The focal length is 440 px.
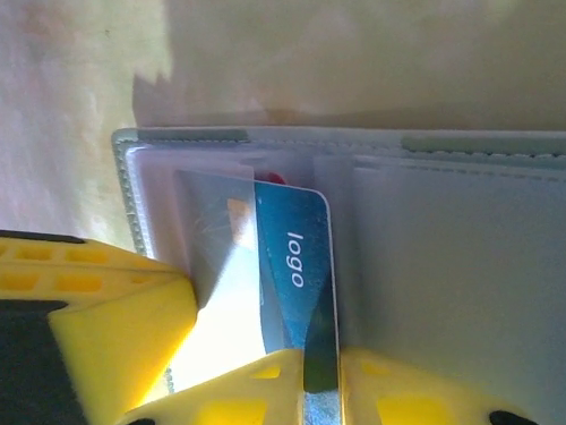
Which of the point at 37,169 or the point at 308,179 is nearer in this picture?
the point at 308,179

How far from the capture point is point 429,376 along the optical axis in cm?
7.5

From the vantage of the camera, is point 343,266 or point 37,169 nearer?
point 343,266

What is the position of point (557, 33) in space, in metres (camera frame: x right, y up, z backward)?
(0.038, 0.025, -0.057)

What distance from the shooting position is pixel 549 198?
62mm

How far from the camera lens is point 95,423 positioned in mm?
99

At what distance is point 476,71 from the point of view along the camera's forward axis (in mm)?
66

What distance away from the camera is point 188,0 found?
0.348 feet

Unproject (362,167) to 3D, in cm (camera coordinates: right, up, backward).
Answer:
(1.5, 0.8, -8.1)

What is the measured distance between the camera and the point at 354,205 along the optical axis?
0.084 m

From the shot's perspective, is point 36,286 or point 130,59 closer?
point 36,286

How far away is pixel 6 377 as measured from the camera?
0.090m

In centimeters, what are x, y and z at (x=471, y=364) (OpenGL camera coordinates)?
(3.5, -2.8, -8.0)

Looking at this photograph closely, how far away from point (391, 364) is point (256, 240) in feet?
0.127

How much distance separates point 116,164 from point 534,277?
0.450 feet

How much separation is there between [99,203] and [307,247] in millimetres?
119

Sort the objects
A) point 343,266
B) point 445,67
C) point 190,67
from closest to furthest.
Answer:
point 445,67 < point 343,266 < point 190,67

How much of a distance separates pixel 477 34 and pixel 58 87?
158 millimetres

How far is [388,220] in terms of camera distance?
0.265ft

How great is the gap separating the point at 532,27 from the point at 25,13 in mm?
180

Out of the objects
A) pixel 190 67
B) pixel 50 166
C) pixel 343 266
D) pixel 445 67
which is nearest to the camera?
pixel 445 67

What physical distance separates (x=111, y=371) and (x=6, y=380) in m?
0.019

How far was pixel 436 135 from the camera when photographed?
74 millimetres
